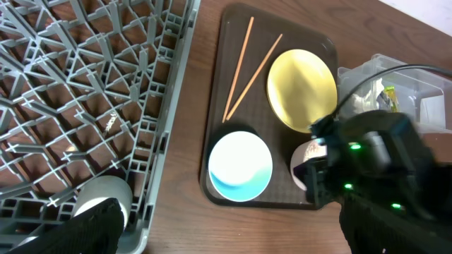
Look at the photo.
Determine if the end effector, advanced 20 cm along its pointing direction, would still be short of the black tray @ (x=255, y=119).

yes

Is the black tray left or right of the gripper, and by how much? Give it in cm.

5.6 cm to the right

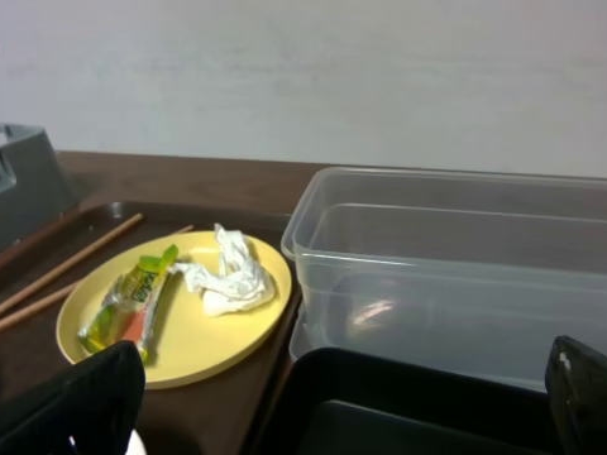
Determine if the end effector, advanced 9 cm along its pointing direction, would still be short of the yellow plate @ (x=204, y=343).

yes

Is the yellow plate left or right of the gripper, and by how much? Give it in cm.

10.5 cm to the left

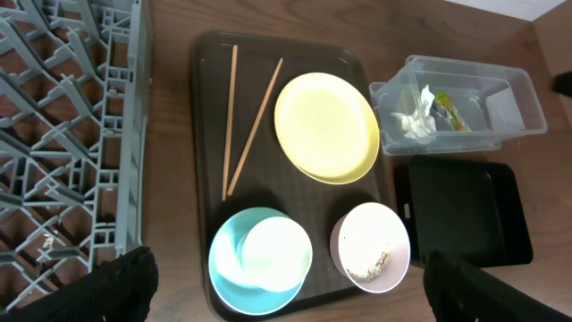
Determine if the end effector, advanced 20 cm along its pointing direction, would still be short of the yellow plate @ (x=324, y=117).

yes

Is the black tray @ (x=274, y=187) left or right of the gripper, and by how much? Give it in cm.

1.9 cm to the left

